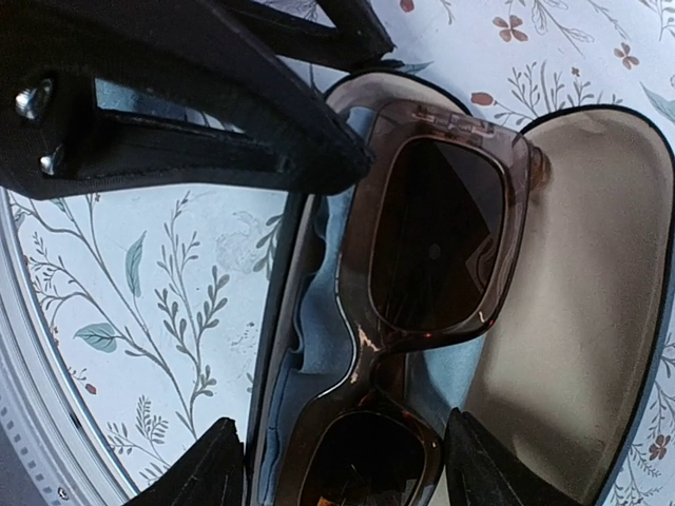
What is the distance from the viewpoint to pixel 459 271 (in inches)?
3.44

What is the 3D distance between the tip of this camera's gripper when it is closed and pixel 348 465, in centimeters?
0.9

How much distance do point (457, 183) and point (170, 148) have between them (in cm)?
7.0

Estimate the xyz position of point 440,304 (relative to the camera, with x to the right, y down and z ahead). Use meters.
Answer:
(0.025, 0.013, 0.087)

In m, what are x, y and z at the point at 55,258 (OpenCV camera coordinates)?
(-0.150, 0.004, 0.150)

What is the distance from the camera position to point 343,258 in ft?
0.293

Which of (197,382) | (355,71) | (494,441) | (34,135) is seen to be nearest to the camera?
(34,135)

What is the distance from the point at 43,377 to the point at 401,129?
23.0 centimetres

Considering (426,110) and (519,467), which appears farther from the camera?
(426,110)

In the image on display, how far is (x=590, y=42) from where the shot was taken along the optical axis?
0.105 m

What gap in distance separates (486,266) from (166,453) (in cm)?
16.1

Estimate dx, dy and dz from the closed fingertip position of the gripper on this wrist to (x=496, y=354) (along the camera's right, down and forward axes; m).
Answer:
(0.049, -0.019, 0.012)

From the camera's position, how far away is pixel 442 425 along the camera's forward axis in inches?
3.60

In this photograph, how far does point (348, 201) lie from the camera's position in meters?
0.090

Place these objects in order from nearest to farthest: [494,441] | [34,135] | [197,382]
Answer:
[34,135] < [494,441] < [197,382]

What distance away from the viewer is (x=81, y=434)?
15.0cm

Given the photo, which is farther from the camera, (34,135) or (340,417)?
(340,417)

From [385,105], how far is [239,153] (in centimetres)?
4.1

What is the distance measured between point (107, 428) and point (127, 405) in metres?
0.027

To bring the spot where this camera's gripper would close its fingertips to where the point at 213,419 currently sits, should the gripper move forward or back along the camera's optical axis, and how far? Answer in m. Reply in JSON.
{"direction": "forward", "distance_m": 0.041}

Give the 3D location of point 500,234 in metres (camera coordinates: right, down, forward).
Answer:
(0.042, -0.004, 0.087)

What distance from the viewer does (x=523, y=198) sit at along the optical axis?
8.8cm

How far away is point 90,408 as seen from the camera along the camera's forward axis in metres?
0.148

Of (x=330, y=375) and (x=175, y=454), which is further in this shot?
(x=175, y=454)

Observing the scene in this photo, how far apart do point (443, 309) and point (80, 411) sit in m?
0.195

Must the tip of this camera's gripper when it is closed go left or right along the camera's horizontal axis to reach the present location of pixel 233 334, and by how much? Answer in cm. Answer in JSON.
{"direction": "left", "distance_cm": 4.2}

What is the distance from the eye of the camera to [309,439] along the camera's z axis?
3.52 inches
